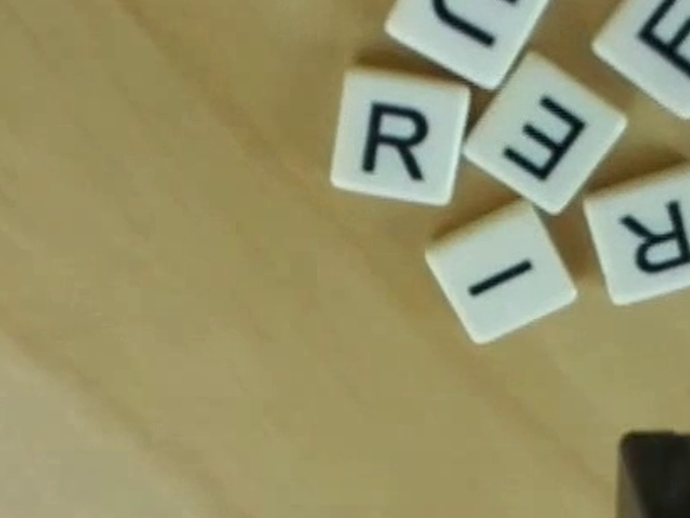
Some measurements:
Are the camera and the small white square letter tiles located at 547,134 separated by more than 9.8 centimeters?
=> Yes.
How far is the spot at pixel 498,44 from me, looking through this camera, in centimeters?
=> I'd say 17.9 centimeters.
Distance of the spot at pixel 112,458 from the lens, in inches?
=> It's roughly 8.6 inches from the lens.
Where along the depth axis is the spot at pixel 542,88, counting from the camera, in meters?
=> About 0.182 meters.
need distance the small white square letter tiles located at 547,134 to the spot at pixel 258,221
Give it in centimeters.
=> I'd say 4.7 centimeters.
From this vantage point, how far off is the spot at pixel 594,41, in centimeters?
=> Looks like 18.0 centimeters.
